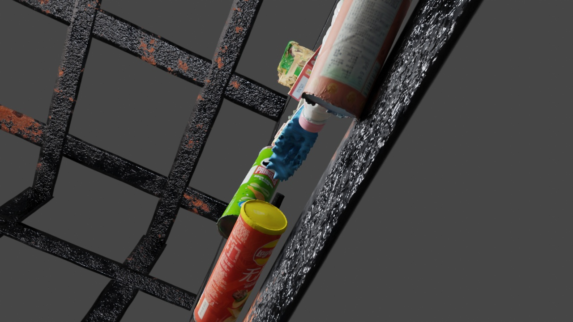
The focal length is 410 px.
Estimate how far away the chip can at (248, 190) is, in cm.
82.4
